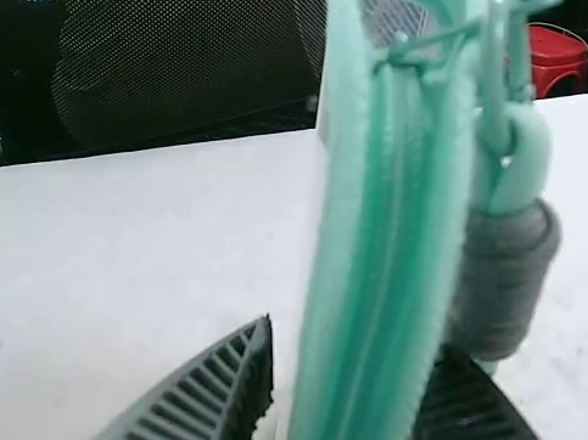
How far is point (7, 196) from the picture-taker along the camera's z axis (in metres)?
0.411

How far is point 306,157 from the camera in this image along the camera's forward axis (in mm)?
473

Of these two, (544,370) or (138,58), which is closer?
(544,370)

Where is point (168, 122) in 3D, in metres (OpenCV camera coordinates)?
(-0.157, -0.123, 0.692)

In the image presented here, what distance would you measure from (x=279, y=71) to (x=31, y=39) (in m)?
0.280

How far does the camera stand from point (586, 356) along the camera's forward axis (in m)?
0.307

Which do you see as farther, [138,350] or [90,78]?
[90,78]

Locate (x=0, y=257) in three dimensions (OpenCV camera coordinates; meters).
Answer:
(-0.188, 0.024, 0.358)

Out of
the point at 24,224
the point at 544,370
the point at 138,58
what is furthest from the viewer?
the point at 138,58

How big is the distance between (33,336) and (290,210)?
7.42 inches

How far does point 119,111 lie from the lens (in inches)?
26.35

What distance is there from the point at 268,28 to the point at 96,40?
18.7 cm

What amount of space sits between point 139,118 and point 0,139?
167mm

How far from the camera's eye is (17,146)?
2.247 ft

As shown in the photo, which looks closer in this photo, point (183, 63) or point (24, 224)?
point (24, 224)

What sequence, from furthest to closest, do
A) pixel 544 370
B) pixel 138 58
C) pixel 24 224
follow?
pixel 138 58
pixel 24 224
pixel 544 370

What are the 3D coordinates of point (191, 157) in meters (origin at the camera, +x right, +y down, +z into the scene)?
(-0.086, -0.053, 0.465)

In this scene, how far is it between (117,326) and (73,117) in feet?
1.423

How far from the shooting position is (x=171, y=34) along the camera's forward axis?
59.1 centimetres

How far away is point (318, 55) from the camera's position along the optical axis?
0.709 m

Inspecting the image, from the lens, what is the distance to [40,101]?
2.105ft

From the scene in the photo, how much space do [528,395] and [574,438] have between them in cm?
2.8

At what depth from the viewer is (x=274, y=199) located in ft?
1.381
